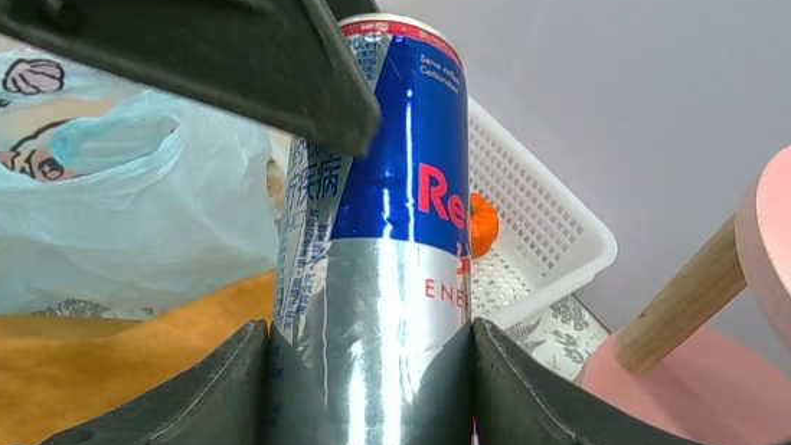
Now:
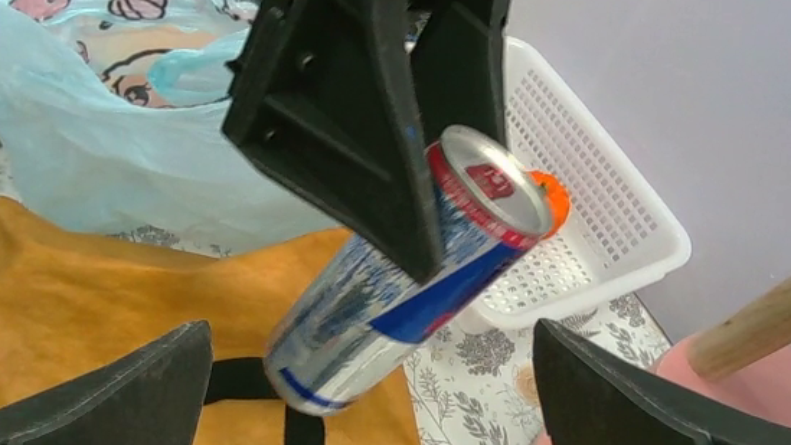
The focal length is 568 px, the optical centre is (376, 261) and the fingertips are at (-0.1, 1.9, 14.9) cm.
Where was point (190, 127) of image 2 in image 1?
[84, 197]
